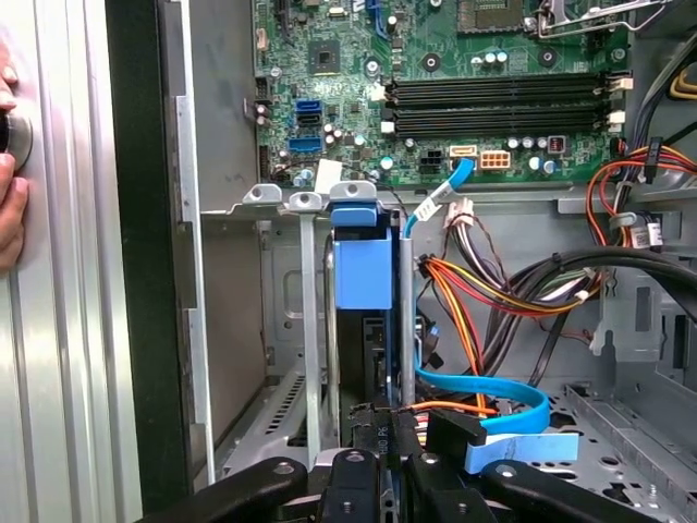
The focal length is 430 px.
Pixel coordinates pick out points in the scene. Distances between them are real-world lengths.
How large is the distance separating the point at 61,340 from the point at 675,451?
0.435 metres

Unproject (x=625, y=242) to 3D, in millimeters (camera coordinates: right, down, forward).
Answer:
(172, -15, 264)

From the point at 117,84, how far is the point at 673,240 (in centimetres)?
28.1

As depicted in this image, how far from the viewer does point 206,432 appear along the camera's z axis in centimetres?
16.6

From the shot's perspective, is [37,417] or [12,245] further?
[37,417]

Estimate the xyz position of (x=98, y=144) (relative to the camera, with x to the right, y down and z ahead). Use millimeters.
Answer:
(-197, -96, 336)

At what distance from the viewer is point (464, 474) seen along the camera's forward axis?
11.1 centimetres

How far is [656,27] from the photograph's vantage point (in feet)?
0.887

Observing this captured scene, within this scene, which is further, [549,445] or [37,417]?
[37,417]

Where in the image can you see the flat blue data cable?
(527,421)

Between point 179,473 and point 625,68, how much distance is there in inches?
13.34

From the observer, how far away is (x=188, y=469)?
0.535 ft

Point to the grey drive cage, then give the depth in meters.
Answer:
(310, 328), 0.172 meters

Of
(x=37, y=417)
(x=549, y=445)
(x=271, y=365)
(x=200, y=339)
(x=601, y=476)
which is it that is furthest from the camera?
(x=37, y=417)

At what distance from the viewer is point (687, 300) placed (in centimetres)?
19.9

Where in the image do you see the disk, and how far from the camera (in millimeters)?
(362, 274), 165 millimeters

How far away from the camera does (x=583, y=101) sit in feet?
0.912

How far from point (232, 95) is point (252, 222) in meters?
0.083

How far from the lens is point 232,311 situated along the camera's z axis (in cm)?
25.8

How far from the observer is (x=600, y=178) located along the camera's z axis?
271 mm
